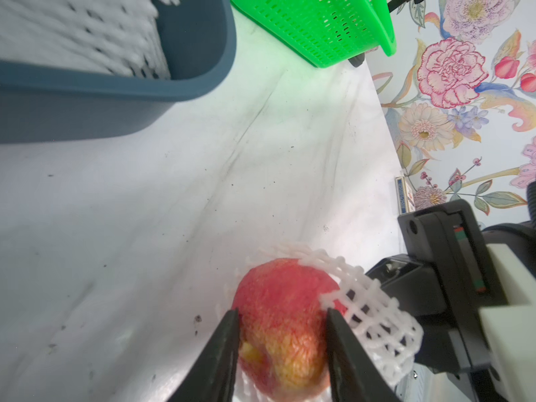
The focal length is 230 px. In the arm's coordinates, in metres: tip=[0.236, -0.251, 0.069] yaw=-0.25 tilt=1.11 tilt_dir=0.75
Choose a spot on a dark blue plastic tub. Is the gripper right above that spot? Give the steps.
Dark blue plastic tub: at (26, 104)
Where the gripper would land: (283, 322)
Error right in the picture ≈ -0.091 m
Error up in the picture ≈ 0.056 m
Picture right, in the arm's axes = (cos(yaw), sin(yaw)) = (cos(-0.25), sin(-0.25)) = (0.969, -0.247)
Picture up, in the arm's axes = (-sin(yaw), cos(yaw)) = (0.247, 0.969)
Move = error right · picture right + error up · picture up = -0.091 · (0.969, -0.247) + 0.056 · (0.247, 0.969) = (-0.074, 0.077) m
Target = tip + move = (0.236, -0.251) + (-0.074, 0.077) = (0.162, -0.174) m
Distance to move = √((-0.074)² + 0.077²) = 0.107 m
Lined up (within 0.02 m)? 0.107 ≥ 0.02, so no
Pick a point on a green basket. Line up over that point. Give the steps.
Green basket: at (330, 29)
Where the gripper would land: (283, 322)
Error right in the picture ≈ 0.075 m
Error up in the picture ≈ 0.257 m
Picture right, in the arm's axes = (cos(yaw), sin(yaw)) = (cos(-0.25), sin(-0.25)) = (0.969, -0.247)
Picture up, in the arm's axes = (-sin(yaw), cos(yaw)) = (0.247, 0.969)
Move = error right · picture right + error up · picture up = 0.075 · (0.969, -0.247) + 0.257 · (0.247, 0.969) = (0.136, 0.231) m
Target = tip + move = (0.236, -0.251) + (0.136, 0.231) = (0.372, -0.020) m
Distance to move = √(0.136² + 0.231²) = 0.268 m
Lined up before moving (within 0.02 m)? 0.268 ≥ 0.02, so no
